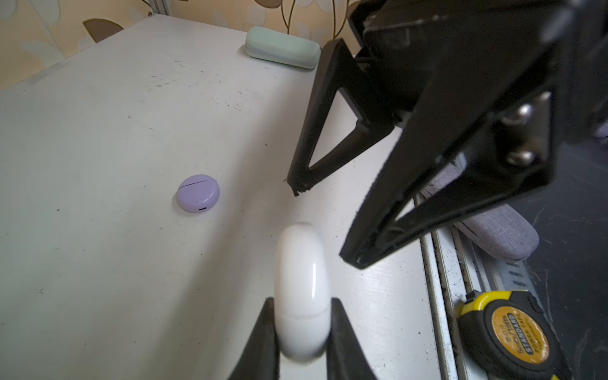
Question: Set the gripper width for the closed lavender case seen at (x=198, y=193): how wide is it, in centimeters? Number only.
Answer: 5.0

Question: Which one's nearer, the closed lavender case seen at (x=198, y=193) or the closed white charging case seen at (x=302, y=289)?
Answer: closed white charging case

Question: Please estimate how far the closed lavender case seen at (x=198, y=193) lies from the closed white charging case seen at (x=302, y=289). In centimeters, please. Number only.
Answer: 23.4

